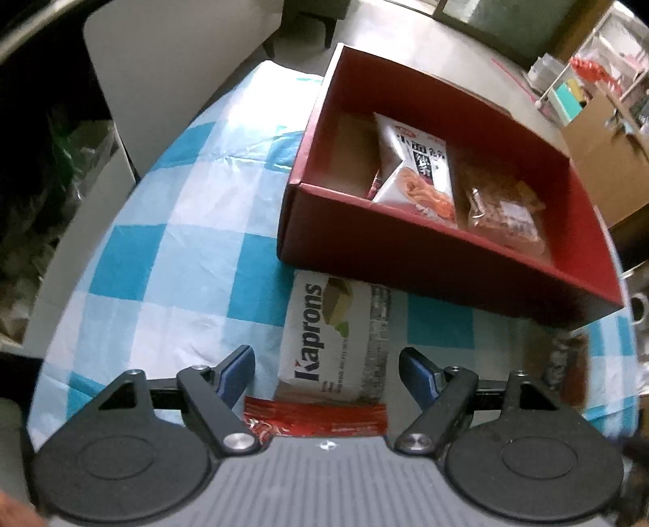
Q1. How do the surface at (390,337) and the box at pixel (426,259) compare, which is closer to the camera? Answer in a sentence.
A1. Comparing the surface at (390,337) and the box at pixel (426,259), the smaller distance from the camera belongs to the box at pixel (426,259).

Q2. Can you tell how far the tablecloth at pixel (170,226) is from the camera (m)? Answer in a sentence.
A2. Relative to the camera, the tablecloth at pixel (170,226) sits at a depth of 0.179 m.

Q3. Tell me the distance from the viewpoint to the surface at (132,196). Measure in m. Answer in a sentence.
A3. Seen from the camera, the surface at (132,196) lies at a depth of 0.195 m.

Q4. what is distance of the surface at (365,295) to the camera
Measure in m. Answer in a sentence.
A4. The picture puts the surface at (365,295) at a depth of 0.171 m.

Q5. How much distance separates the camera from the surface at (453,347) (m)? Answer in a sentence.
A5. The picture puts the surface at (453,347) at a depth of 0.187 m.

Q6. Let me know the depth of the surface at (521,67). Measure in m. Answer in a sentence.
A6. From where the picture was taken, the surface at (521,67) is about 1.163 m away.

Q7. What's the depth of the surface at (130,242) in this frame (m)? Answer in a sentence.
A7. The distance from the camera to the surface at (130,242) is 0.174 m.

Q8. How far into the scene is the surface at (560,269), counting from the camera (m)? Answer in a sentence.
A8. The camera is separated from the surface at (560,269) by 0.243 m.

